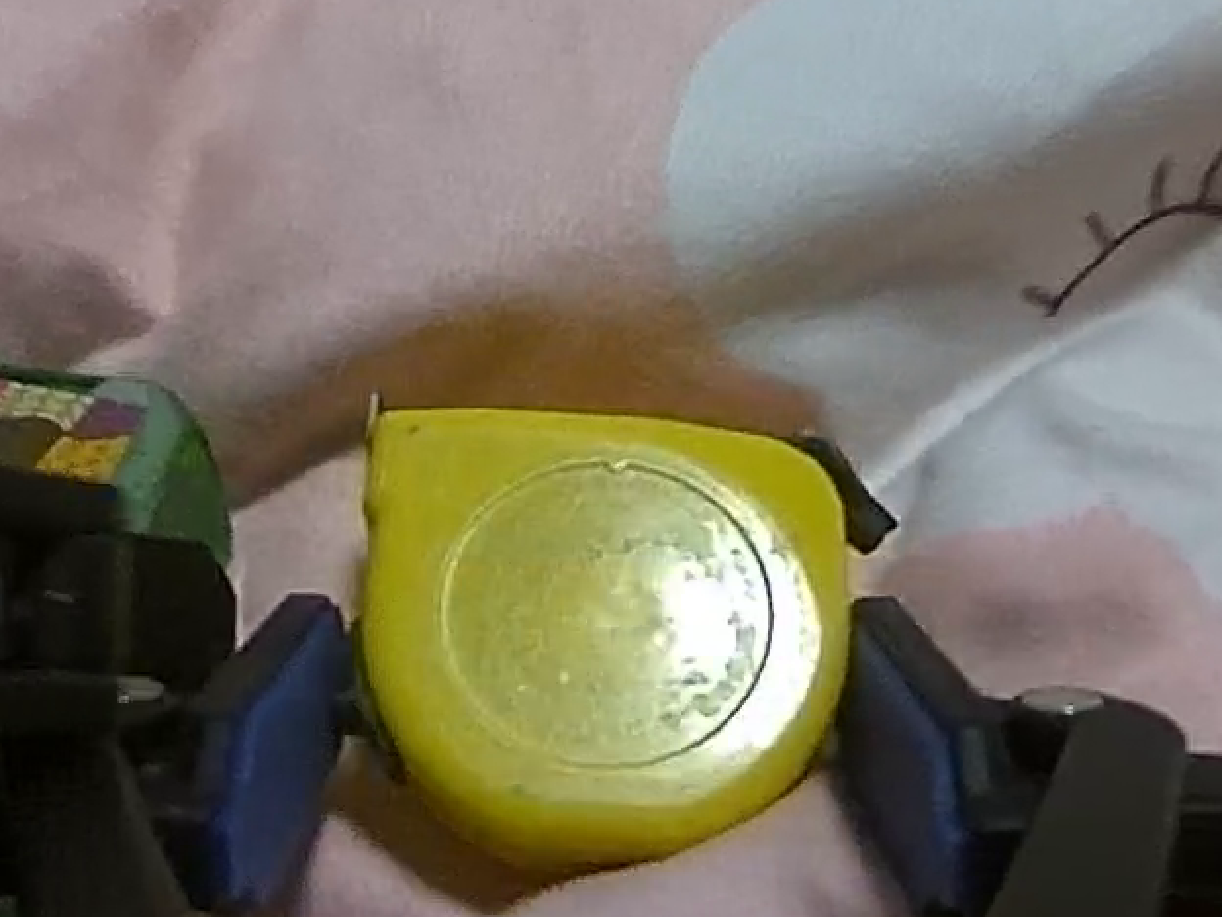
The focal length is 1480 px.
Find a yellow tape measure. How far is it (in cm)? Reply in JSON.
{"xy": [610, 631], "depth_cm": 12.6}
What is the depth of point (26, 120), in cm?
19.8
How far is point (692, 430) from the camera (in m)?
0.138
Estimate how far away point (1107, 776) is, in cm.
8.5
